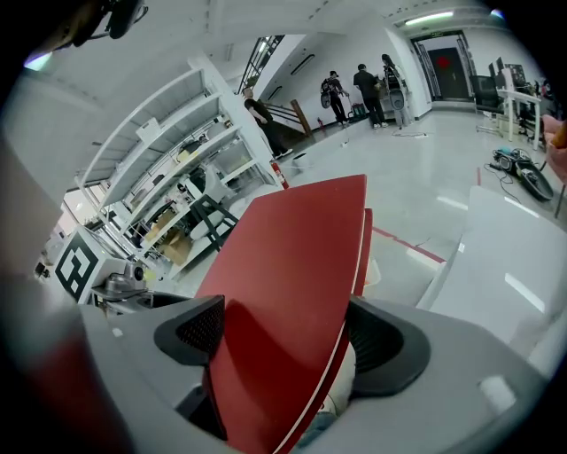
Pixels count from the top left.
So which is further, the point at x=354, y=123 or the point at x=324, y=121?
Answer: The point at x=324, y=121 sits farther back.
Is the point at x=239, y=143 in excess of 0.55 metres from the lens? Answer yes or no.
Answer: yes
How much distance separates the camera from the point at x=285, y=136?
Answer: Looks like 4.02 metres.
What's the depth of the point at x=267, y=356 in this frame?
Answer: About 0.06 metres from the camera.
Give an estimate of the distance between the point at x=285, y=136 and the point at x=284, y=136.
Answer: Looks like 0.06 metres.
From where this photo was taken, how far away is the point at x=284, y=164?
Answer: Close to 2.11 metres.
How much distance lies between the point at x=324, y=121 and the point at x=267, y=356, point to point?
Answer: The distance is about 6.02 metres.
